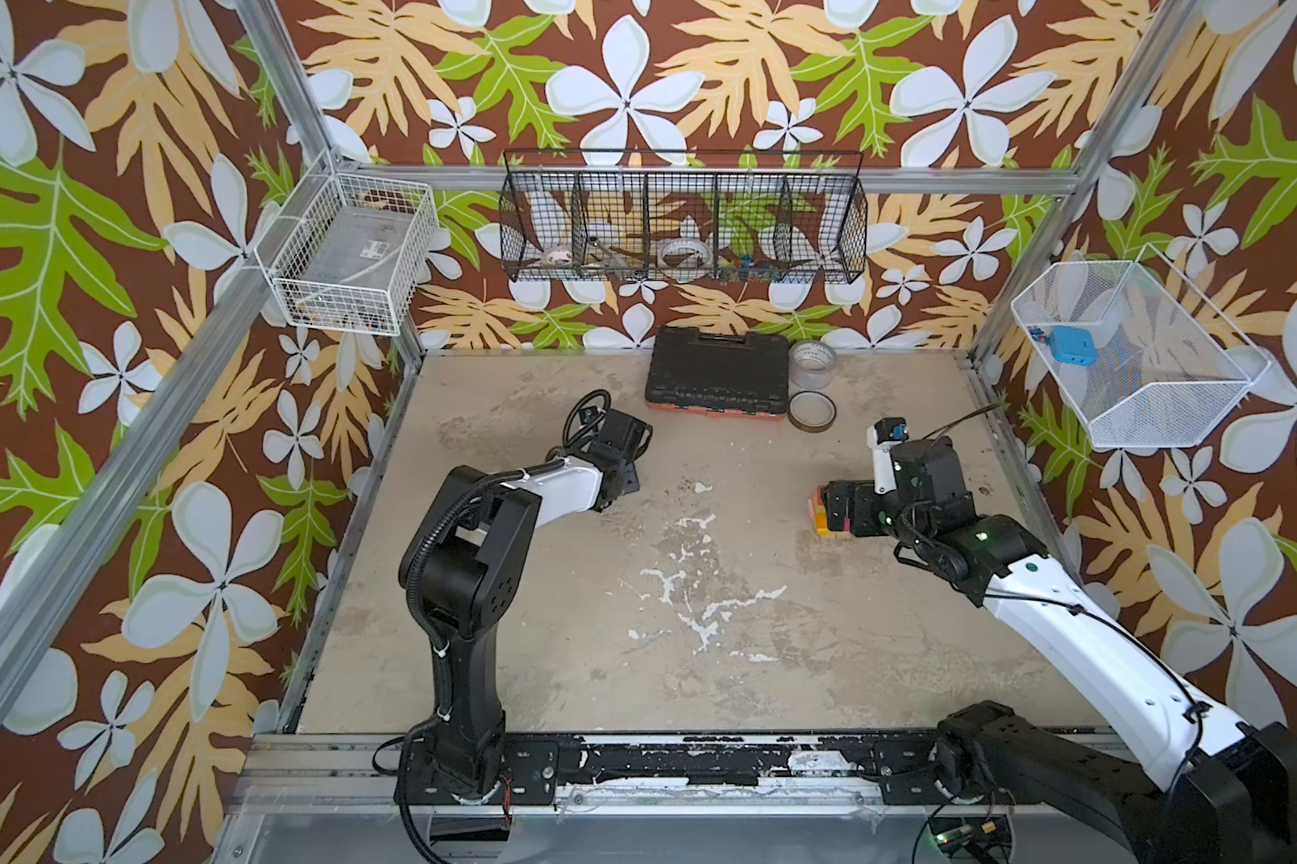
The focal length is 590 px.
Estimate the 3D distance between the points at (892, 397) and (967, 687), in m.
0.534
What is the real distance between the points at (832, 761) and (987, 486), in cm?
53.8
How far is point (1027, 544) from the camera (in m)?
0.557
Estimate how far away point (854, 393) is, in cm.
116.0
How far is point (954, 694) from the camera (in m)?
0.822
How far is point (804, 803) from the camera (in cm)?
74.5
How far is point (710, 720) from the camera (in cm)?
80.2
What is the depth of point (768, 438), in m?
1.088
